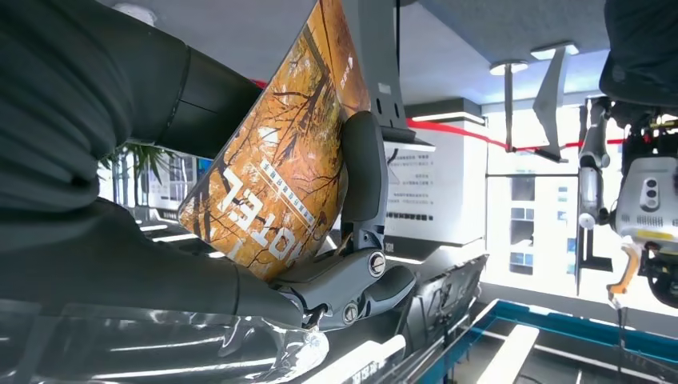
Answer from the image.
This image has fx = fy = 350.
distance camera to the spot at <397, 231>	231.4 in.
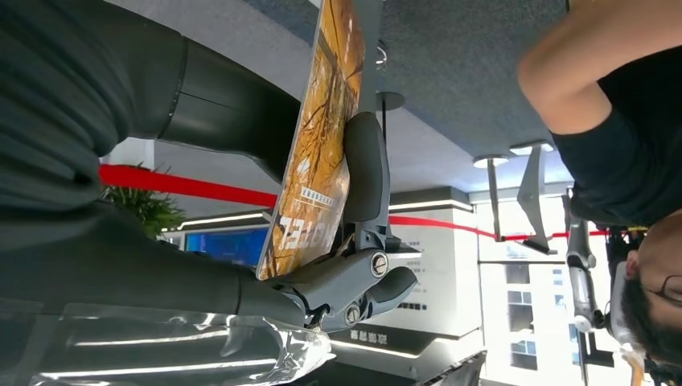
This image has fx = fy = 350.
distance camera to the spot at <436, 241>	213.3 in.
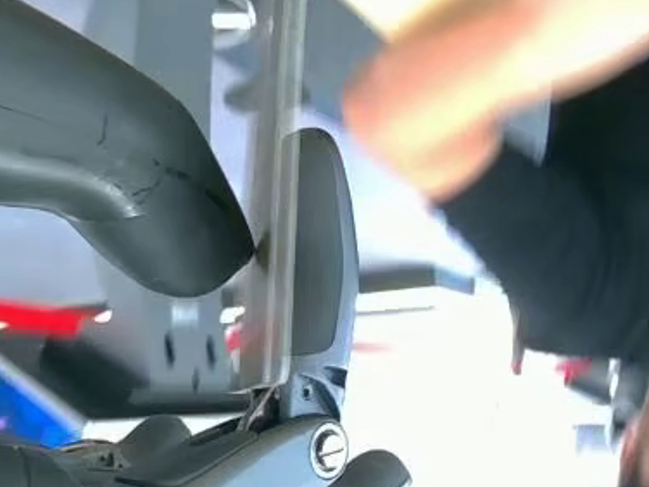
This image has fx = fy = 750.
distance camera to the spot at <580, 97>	32.3 in.
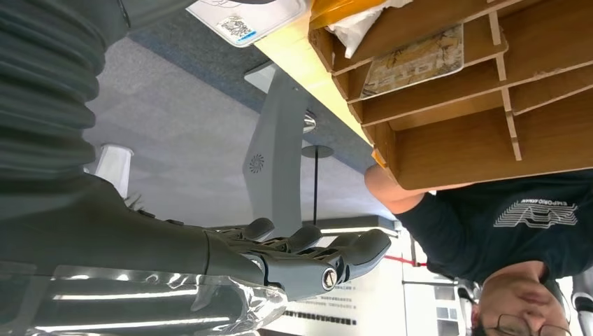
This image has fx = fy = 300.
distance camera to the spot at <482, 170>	10.0 in.
